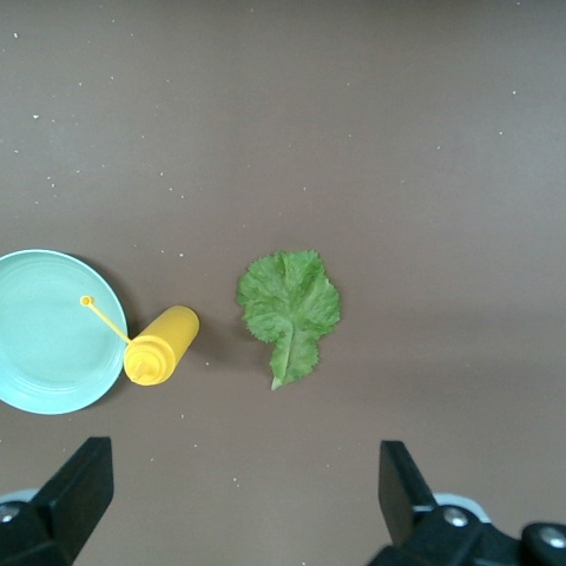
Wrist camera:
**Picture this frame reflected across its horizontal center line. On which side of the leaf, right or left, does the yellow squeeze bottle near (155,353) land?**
left

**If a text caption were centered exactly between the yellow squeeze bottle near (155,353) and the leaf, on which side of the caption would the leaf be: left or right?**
right

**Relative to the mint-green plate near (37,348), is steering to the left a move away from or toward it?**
toward

